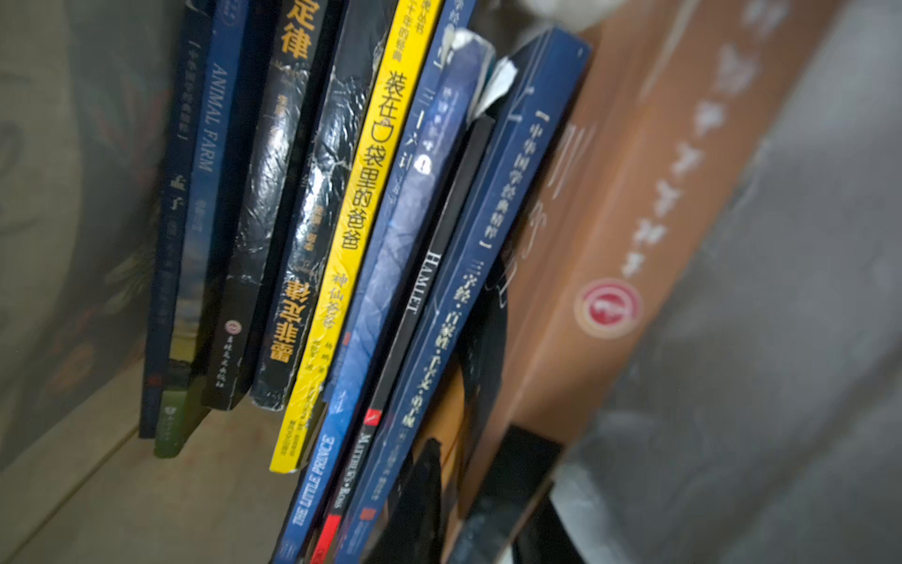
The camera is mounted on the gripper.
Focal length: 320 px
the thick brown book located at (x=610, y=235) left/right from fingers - 2.1cm right
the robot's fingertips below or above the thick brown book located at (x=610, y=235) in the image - below
